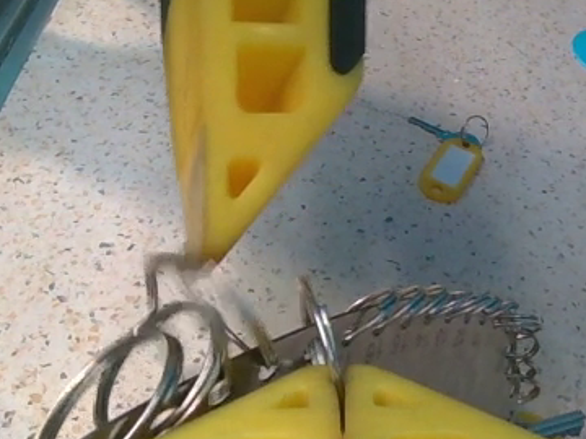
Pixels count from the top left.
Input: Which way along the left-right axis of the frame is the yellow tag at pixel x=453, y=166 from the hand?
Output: Right.
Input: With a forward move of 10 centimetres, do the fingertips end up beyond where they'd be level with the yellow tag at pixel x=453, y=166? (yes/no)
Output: No.
